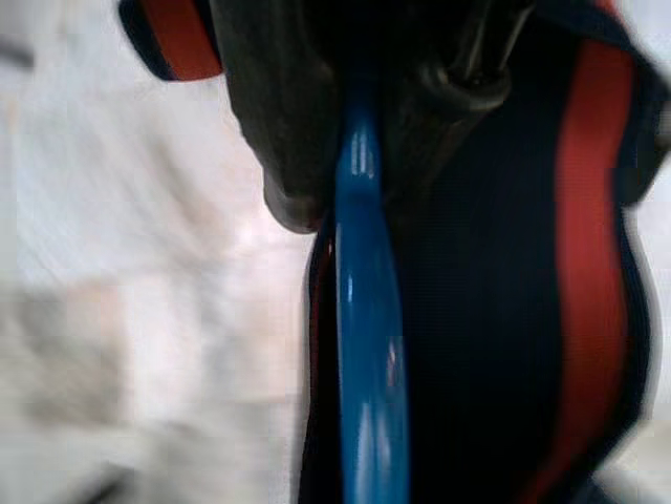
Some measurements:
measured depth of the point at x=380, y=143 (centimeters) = 6
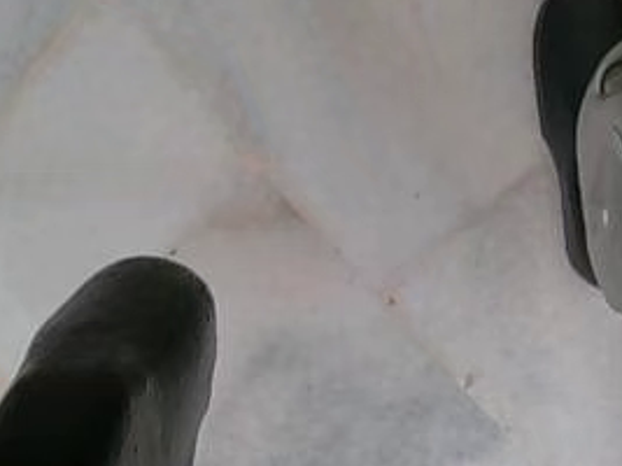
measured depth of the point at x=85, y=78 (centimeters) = 61
